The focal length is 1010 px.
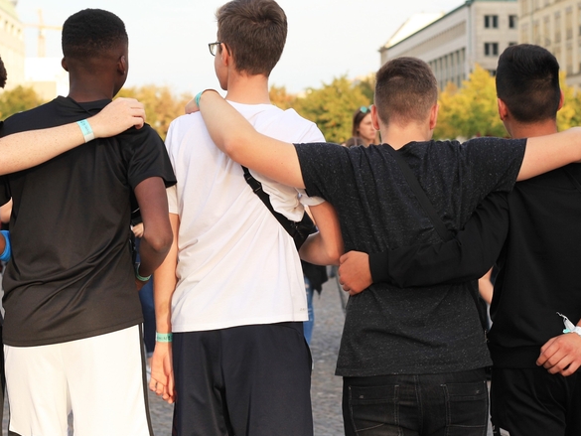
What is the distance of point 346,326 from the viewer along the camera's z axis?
3.67 m

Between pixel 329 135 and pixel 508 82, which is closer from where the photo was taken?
pixel 508 82

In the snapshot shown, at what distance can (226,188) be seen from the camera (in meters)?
3.65

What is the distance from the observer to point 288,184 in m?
3.56

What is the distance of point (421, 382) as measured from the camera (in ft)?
11.5

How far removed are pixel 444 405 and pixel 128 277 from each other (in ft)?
4.00

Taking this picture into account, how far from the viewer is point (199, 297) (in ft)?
11.9

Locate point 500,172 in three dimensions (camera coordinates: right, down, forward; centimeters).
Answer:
(74, -16, 362)

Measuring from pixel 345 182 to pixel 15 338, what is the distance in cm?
131

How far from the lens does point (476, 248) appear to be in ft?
11.7

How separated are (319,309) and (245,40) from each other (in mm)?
10962

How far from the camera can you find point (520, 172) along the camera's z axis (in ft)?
11.9

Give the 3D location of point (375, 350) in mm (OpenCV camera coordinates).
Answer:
(297, 460, 3537)

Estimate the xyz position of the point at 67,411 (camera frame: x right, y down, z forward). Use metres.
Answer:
(-0.82, 0.71, 3.69)

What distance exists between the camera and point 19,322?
11.8 ft

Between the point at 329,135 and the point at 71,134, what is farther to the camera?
the point at 329,135

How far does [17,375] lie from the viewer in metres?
3.65

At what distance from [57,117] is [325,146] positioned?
97 cm

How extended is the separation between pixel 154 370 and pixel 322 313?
1028 centimetres

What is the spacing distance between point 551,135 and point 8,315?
2.08 m
